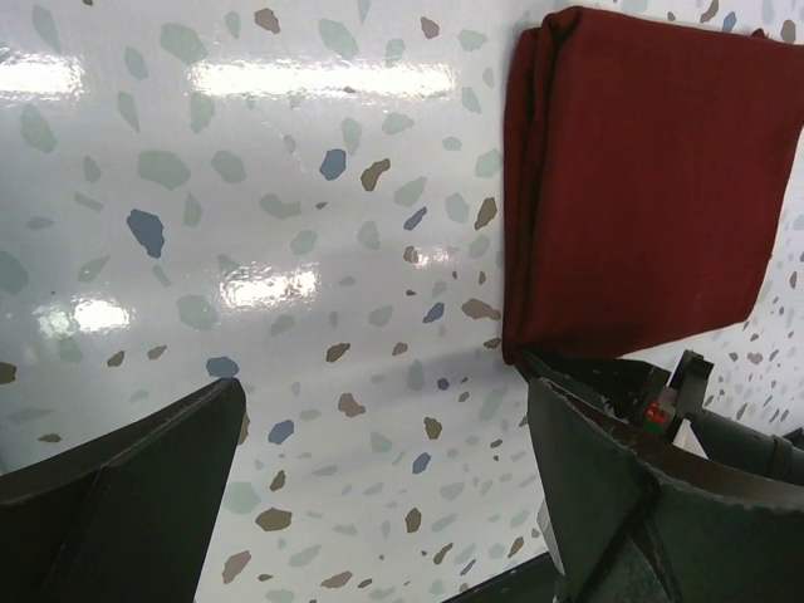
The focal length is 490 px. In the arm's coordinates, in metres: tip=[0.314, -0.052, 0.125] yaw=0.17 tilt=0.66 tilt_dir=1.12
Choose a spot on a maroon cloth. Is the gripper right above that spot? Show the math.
Maroon cloth: at (651, 132)
Where the gripper would land: (297, 288)
Offset right in the image ~ 0.228 m
Offset up in the image ~ 0.079 m
Image right, in the arm's axes = (cos(yaw), sin(yaw)) = (cos(0.17), sin(0.17)) = (0.986, 0.169)
Image up, in the arm's axes = (-sin(yaw), cos(yaw)) = (-0.169, 0.986)
Move = offset right * image right + offset up * image up = 0.228 * (0.986, 0.169) + 0.079 * (-0.169, 0.986) = (0.211, 0.116) m
Goal = tip + move = (0.314, -0.052) + (0.211, 0.116) = (0.525, 0.064) m
Length of the move = sqrt(0.211**2 + 0.116**2) = 0.241 m
Lined up (within 0.02 m)? 0.241 >= 0.02, so no
